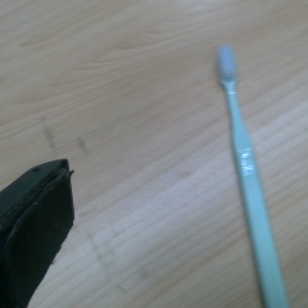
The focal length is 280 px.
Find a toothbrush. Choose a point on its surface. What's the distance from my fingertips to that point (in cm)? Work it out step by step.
Where the fingertips would meet: pixel (190, 172), depth ≈ 11.4 cm
Toothbrush: pixel (248, 186), depth ≈ 18.2 cm
Ahead = object depth - fingertip depth = 18.2 - 11.4 = 6.8 cm
Right of the fingertips ≈ 4.4 cm
Down from the fingertips ≈ 1.4 cm
Distance = √(ahead² + right² + down²) = √(6.8² + 4.4² + 1.4²) = 8.2 cm
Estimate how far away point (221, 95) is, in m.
0.21
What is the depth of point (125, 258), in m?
0.18
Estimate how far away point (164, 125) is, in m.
0.21
